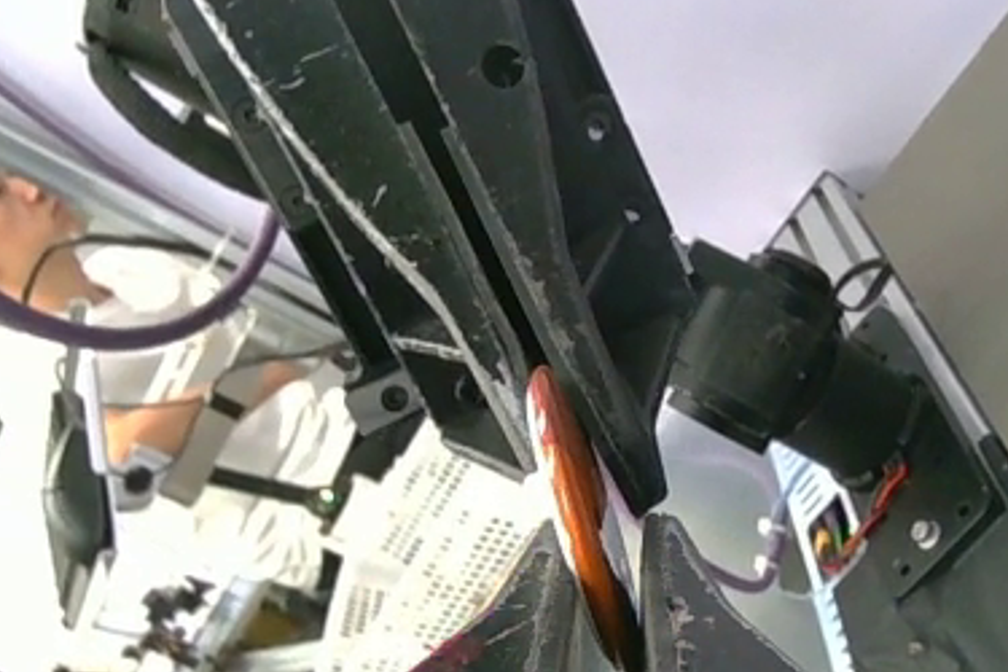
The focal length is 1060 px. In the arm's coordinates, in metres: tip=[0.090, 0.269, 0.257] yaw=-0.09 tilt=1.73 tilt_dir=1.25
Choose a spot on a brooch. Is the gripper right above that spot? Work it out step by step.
Brooch: pixel (584, 504)
Where the gripper would land: below the image
Error right in the image ≈ 0.009 m
Error up in the image ≈ -0.011 m (as if seen from straight overhead; perspective puts the point's pixel above the landing spot)
Image right, in the arm's axes = (cos(yaw), sin(yaw)) = (cos(-0.09), sin(-0.09)) = (0.996, -0.090)
Image up, in the arm's axes = (-sin(yaw), cos(yaw)) = (0.090, 0.996)
Move = error right × image right + error up × image up = 0.009 × (0.996, -0.090) + (-0.011) × (0.090, 0.996) = (0.008, -0.012) m
Goal = tip + move = (0.090, 0.269) + (0.008, -0.012) = (0.098, 0.257) m
Length of the move = √(0.008² + (-0.012)²) = 0.014 m
Lined up (within 0.02 m)? 0.014 < 0.02, so yes
